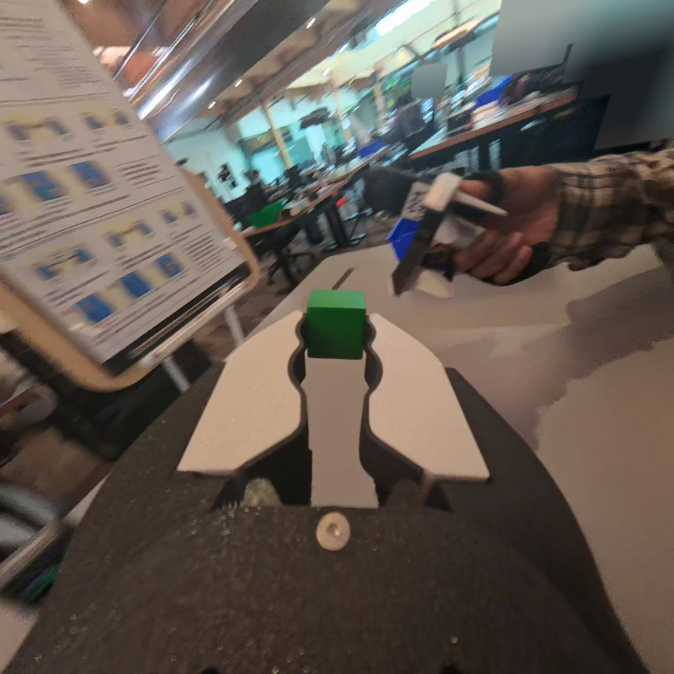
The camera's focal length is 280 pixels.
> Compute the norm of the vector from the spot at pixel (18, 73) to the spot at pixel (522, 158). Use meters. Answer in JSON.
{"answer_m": 2.148}
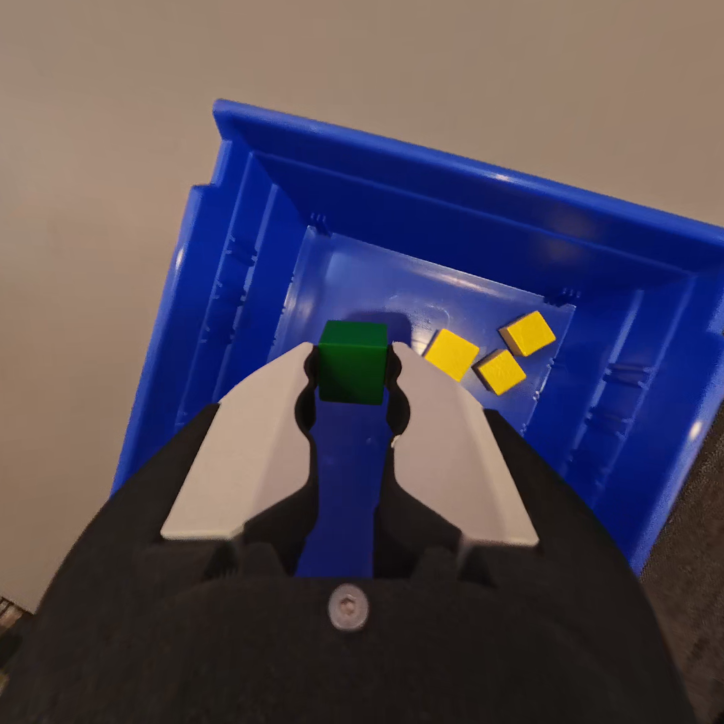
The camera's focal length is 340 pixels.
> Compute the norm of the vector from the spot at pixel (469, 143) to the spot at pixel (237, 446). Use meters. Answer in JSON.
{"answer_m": 0.238}
